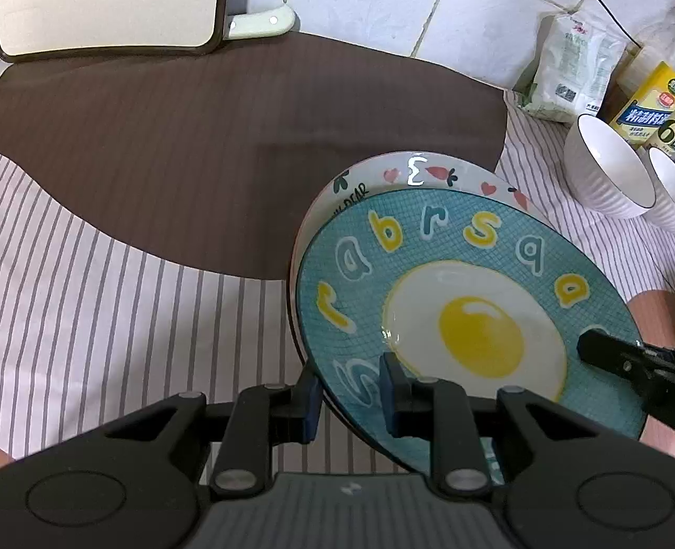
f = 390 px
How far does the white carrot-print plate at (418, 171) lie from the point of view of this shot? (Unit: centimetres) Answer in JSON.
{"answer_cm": 23.7}
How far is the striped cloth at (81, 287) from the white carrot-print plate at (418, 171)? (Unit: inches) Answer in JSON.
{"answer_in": 8.8}
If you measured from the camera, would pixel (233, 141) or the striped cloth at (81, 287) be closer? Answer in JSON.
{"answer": "striped cloth at (81, 287)"}
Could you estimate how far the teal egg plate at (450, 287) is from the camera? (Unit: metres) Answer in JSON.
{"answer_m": 0.210}
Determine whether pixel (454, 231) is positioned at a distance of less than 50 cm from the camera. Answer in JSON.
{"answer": true}
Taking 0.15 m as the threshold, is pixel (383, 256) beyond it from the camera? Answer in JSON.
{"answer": true}
